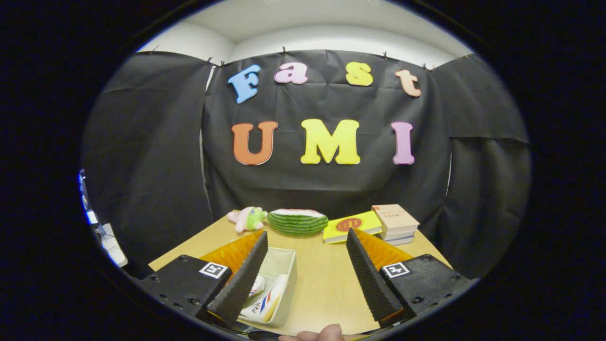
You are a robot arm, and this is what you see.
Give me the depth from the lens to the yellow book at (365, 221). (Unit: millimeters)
roughly 641 millimeters
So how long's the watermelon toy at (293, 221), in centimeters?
roughly 27.4 centimeters
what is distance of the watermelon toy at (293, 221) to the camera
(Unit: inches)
roughly 25.6 inches
